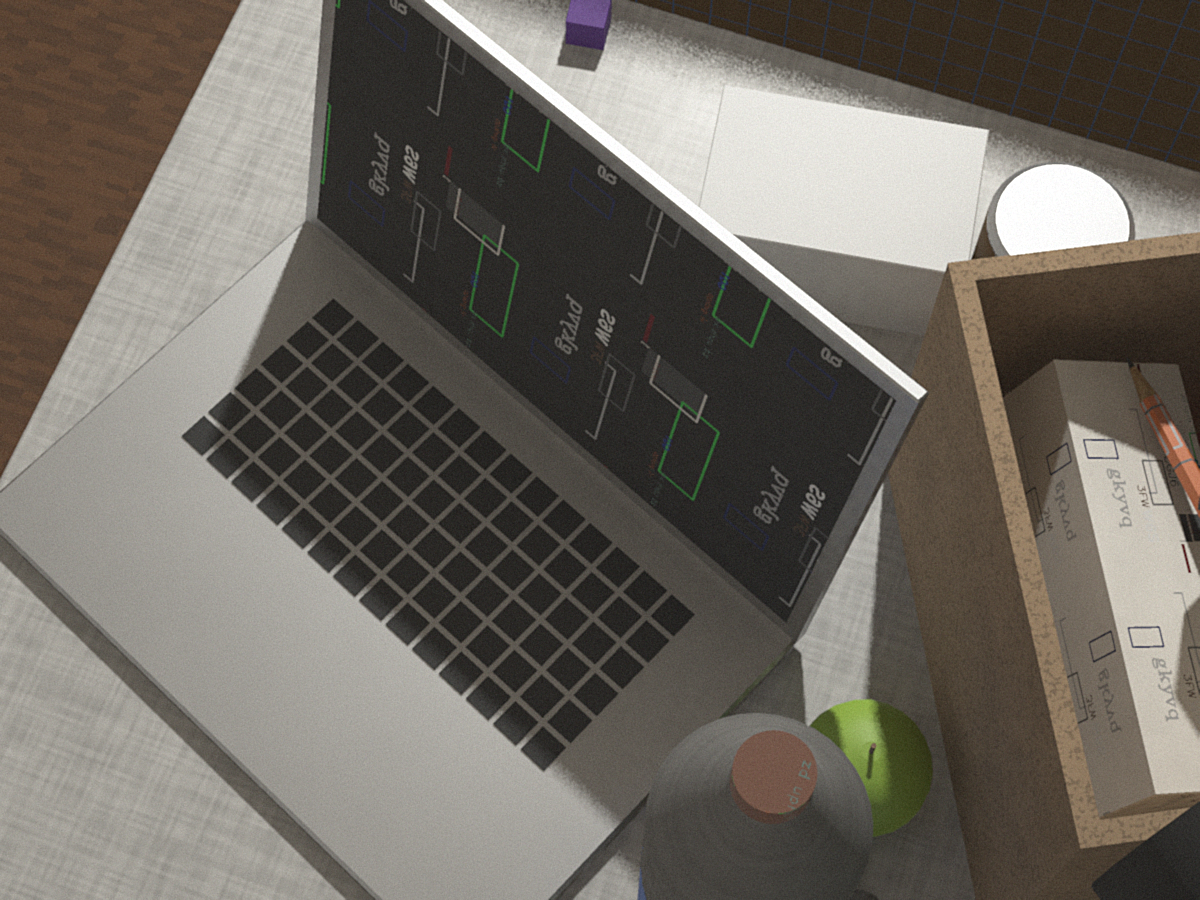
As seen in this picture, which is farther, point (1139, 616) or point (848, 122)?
point (848, 122)

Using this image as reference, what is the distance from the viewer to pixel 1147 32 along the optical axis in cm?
166.5

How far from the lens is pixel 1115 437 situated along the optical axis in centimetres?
97.8

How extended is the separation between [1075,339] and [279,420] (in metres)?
0.413

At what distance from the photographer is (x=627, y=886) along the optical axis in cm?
105.6

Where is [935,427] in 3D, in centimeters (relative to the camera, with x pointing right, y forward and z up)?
(15.7, 101.1, 1.1)

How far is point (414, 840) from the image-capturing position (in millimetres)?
1053

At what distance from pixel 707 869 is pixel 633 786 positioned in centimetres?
26.2

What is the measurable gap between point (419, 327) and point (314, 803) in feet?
0.864

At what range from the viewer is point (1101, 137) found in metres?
1.807

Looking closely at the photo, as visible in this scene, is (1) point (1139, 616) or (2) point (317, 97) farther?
(2) point (317, 97)

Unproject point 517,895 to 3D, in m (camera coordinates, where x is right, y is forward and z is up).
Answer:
(-0.040, 1.042, -0.215)

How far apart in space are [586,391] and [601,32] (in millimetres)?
250

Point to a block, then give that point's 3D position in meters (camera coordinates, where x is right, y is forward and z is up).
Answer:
(588, 23), at (-0.007, 1.225, 0.242)

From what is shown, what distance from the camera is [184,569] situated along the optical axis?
110.7cm

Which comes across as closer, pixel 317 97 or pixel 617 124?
pixel 317 97

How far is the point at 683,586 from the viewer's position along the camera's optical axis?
1.104 m

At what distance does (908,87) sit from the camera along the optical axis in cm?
123.6
